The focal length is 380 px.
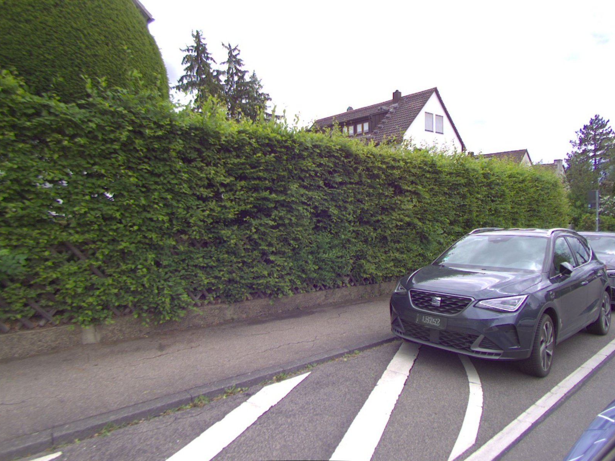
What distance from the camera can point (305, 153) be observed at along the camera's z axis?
6.12 meters

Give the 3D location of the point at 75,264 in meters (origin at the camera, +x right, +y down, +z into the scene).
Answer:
(-2.59, 0.37, 4.25)

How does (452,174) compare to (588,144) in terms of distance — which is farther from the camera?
(588,144)

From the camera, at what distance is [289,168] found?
19.6ft

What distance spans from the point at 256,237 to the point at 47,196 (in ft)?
8.97

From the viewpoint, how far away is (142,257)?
4.64 m

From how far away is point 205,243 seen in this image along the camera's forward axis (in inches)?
211

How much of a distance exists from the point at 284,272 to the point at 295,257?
36 centimetres

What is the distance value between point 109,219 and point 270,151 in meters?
2.51

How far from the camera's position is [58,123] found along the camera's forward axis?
152 inches

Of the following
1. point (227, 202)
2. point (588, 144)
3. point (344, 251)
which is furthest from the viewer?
point (588, 144)

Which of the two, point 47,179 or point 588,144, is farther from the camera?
point 588,144

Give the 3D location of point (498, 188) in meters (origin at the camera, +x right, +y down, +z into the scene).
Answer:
(5.35, -1.12, 10.72)

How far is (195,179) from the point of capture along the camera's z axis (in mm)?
4957

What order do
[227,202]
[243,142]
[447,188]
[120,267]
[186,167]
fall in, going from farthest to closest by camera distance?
1. [447,188]
2. [227,202]
3. [243,142]
4. [186,167]
5. [120,267]

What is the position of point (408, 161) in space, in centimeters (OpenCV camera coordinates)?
(204, -133, 772)

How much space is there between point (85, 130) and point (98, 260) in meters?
1.40

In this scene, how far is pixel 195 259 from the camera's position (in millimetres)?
5190

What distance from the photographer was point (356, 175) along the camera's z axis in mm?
6843

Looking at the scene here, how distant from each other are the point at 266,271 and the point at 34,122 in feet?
11.2

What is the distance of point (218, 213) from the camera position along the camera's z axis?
5.21 meters

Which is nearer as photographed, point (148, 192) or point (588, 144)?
point (148, 192)

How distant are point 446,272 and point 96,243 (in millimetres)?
4068
